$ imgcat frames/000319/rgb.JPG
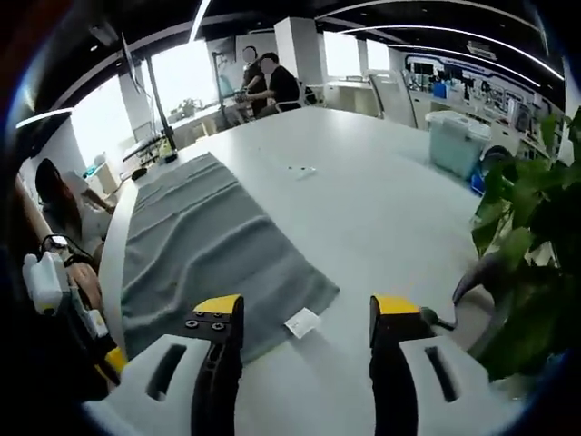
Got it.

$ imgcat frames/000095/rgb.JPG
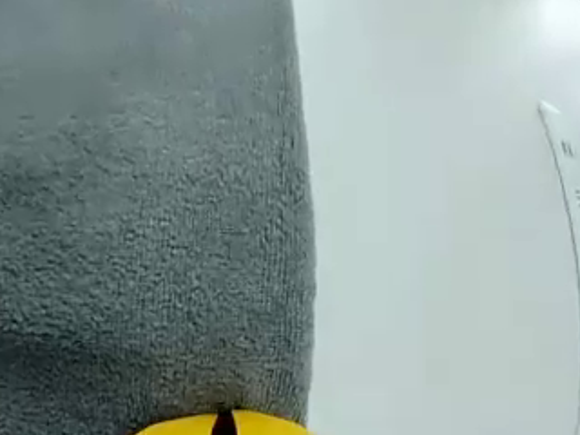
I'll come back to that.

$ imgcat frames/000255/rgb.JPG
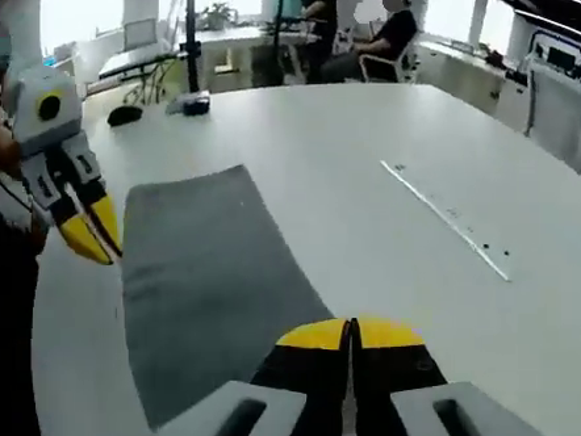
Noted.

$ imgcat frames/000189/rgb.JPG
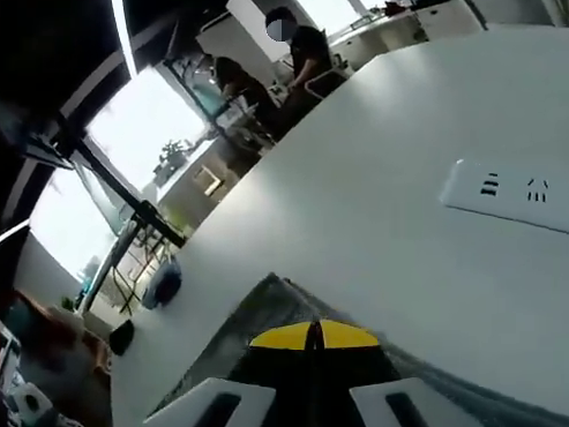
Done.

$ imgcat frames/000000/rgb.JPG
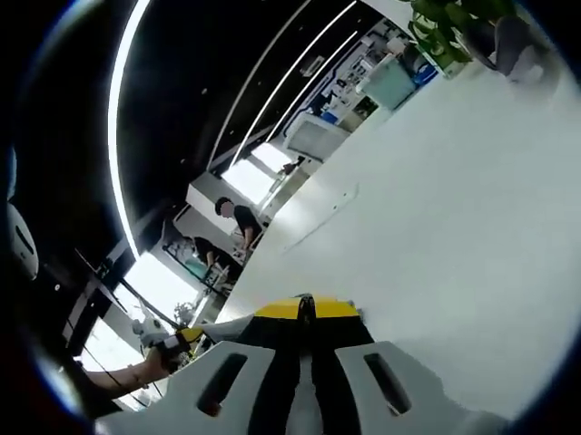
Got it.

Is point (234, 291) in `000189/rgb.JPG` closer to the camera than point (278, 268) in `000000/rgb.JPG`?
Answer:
yes
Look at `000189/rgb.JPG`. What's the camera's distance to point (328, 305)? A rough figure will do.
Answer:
176 mm
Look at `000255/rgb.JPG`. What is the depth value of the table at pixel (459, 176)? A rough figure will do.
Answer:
418 mm
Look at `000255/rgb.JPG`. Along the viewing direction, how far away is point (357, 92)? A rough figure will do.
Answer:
716 mm
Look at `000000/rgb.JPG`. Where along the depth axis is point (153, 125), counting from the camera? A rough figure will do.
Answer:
1897 mm
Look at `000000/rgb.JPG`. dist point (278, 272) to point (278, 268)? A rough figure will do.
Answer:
20 mm
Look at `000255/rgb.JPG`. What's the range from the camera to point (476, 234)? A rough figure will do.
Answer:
316 mm
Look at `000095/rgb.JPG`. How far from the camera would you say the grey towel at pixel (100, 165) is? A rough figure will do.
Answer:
116 mm
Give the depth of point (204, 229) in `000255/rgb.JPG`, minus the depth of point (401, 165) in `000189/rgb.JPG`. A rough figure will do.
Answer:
88 mm
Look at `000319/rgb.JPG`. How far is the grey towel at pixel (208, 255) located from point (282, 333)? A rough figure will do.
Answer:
171 mm
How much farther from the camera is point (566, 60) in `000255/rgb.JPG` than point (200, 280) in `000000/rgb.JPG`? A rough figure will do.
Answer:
816 mm
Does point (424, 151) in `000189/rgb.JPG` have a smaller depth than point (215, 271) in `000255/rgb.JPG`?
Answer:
yes
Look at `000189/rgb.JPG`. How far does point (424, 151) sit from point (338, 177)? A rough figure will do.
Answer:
110 mm
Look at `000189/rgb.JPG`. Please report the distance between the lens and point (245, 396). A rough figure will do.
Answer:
53 mm
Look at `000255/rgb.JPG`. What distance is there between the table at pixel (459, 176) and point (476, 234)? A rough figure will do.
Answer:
147 mm
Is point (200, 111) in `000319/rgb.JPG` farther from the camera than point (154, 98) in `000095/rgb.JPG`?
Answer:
yes
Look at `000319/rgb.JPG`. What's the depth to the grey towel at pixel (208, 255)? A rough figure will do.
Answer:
275 mm
